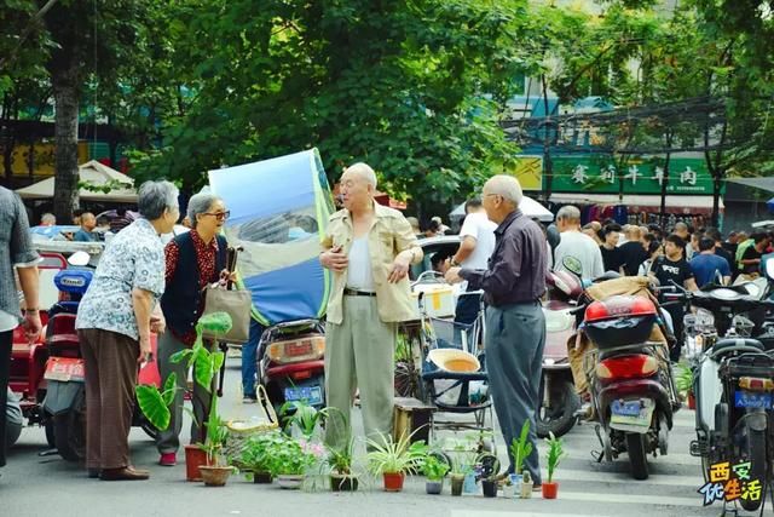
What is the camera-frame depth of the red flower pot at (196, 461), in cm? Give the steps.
Edges: (195, 445), (197, 481)
Real size across the view ≈ 22.9 cm
Size in pixels = √((197 - 195)² + (481 - 445)²) = 36 px
Focal length ≈ 2410 px
Depth = focal length · real size / size in pixels = 2410 · 22.9 / 36 = 1533.0 cm
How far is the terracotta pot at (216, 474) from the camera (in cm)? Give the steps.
Edges: (199, 471), (232, 471)
Real size across the view ≈ 20.0 cm
Size in pixels = 232 - 199 = 33 px
Depth = focal length · real size / size in pixels = 2410 · 20.0 / 33 = 1460.6 cm
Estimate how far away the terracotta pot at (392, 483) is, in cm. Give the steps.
Edges: (382, 477), (405, 477)
Real size across the view ≈ 13.6 cm
Size in pixels = 405 - 382 = 23 px
Depth = focal length · real size / size in pixels = 2410 · 13.6 / 23 = 1425.0 cm
